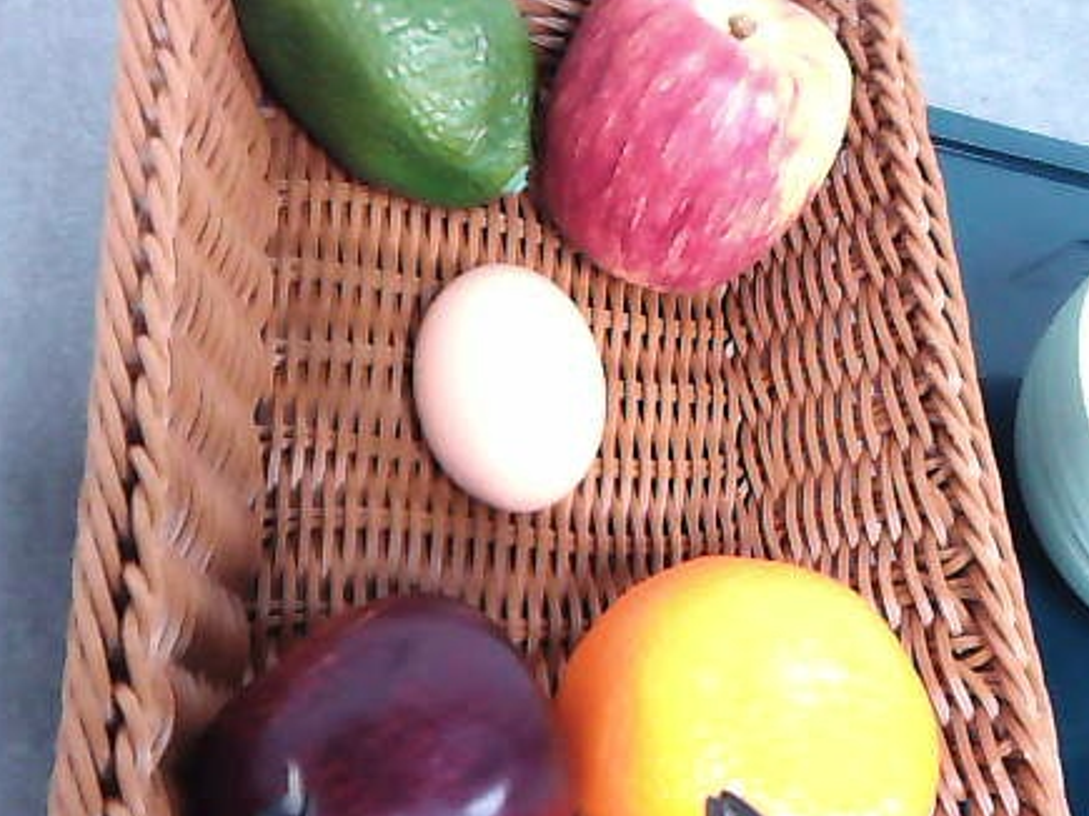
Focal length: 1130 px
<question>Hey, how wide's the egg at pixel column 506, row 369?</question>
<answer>4 centimetres</answer>
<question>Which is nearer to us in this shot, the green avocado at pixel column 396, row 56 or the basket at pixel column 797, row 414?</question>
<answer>the green avocado</answer>
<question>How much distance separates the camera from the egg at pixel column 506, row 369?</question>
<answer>25 centimetres</answer>
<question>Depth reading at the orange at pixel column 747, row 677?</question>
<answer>22 centimetres</answer>
